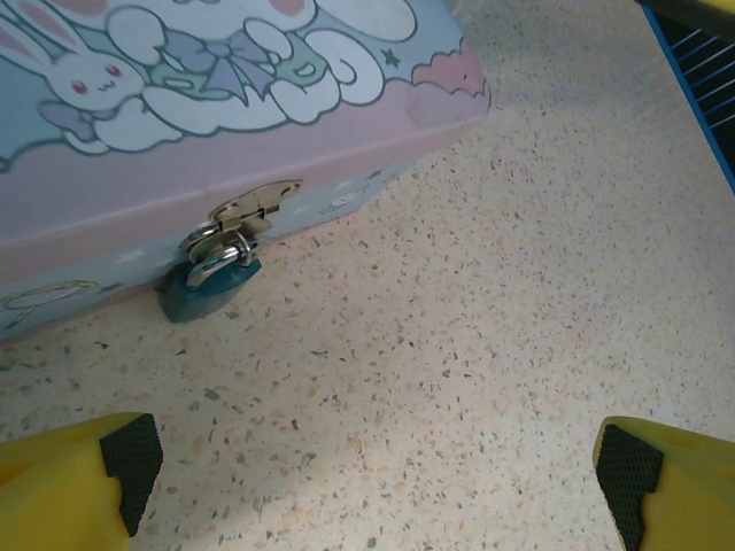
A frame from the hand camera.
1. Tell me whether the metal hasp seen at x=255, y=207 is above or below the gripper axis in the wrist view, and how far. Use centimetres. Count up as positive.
4.2
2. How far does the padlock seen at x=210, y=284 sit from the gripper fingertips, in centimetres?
6.1
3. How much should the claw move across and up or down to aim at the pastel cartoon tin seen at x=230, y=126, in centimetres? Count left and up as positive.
2.8, 5.9
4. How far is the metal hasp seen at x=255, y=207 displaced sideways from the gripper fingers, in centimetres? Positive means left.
2.6
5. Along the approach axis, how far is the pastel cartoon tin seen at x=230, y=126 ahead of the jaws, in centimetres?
2.0
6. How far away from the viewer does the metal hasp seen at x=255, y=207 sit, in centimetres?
9.7
